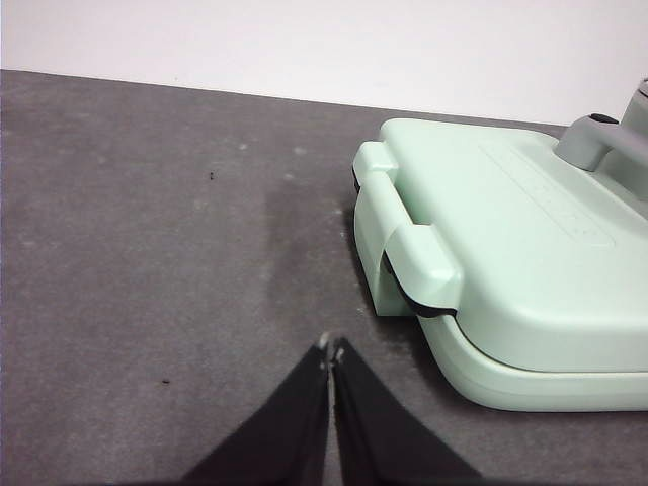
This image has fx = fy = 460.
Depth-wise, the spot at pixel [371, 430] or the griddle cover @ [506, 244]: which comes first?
The spot at pixel [371, 430]
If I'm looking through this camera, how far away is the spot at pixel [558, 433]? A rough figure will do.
About 25cm
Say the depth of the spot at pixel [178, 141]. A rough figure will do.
About 50cm
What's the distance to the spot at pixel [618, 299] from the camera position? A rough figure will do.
About 22cm
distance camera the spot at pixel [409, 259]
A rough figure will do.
About 24cm
